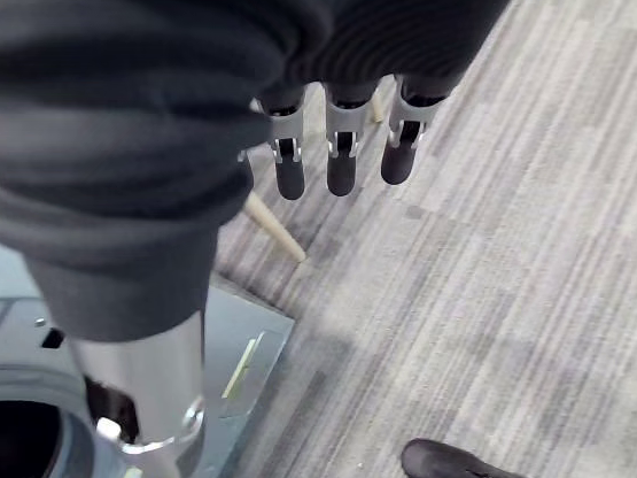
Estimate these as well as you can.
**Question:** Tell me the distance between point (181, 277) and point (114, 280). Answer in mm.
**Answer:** The distance is about 10 millimetres.

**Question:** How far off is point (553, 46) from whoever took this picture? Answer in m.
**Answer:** Close to 0.778 metres.

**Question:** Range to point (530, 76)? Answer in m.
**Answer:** Depth: 0.762 metres.

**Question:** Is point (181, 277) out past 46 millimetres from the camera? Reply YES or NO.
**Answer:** YES

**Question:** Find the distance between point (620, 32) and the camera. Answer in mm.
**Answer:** 753 millimetres.

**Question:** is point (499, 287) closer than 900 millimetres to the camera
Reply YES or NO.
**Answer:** YES

